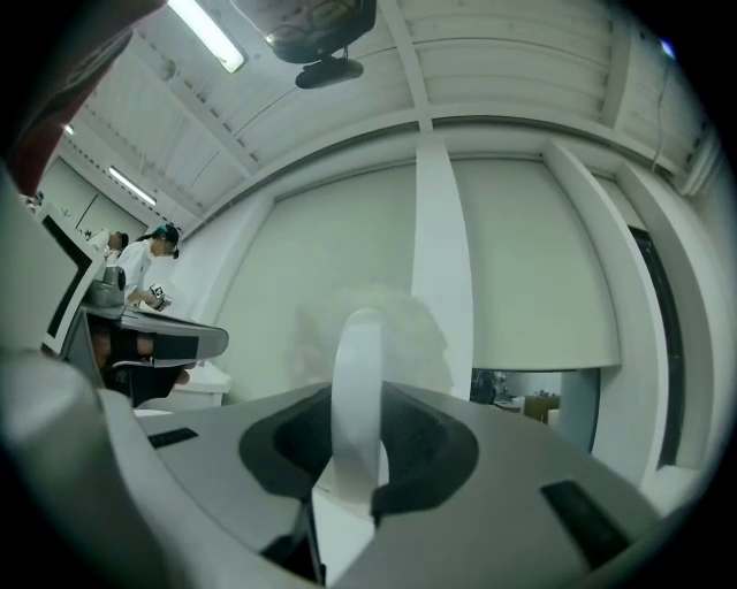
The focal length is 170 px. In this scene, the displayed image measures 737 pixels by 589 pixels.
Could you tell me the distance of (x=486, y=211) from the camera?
0.835 m

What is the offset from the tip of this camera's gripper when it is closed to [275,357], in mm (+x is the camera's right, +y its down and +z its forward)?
(-521, 297, 814)

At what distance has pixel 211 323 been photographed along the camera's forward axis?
1253 mm

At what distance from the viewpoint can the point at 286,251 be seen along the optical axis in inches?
50.69

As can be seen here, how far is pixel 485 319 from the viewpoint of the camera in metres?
0.658

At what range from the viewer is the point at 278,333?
988mm

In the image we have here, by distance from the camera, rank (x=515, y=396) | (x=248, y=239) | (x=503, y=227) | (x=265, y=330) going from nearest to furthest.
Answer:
(x=515, y=396)
(x=503, y=227)
(x=265, y=330)
(x=248, y=239)

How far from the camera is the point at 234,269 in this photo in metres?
1.440

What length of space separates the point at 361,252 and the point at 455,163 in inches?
41.19

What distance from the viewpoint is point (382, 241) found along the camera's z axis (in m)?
1.002

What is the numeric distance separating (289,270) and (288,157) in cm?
121.0

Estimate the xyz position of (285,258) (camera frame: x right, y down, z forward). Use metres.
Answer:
(-0.628, -0.306, 1.256)

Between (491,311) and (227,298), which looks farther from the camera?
(227,298)

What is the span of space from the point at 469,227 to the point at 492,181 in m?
0.503

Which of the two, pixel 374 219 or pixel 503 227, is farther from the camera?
pixel 374 219

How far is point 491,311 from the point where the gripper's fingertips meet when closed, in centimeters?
78.1

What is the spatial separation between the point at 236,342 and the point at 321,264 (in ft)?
2.821

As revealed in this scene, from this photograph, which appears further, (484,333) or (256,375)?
(256,375)

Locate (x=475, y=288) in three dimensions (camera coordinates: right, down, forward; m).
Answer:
(0.502, -0.044, 0.721)

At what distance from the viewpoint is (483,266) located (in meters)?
0.740

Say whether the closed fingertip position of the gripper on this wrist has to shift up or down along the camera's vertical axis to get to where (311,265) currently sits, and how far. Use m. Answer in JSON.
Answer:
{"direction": "up", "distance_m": 0.271}

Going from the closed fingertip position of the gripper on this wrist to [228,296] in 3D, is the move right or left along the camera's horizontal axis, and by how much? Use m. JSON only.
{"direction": "left", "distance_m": 1.264}

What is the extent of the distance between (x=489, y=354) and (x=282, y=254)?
1.473 m

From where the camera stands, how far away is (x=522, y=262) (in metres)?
0.669

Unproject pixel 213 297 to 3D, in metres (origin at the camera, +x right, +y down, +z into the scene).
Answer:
(-1.384, -0.003, 1.278)

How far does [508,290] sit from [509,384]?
408 mm

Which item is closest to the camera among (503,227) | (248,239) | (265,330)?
(503,227)
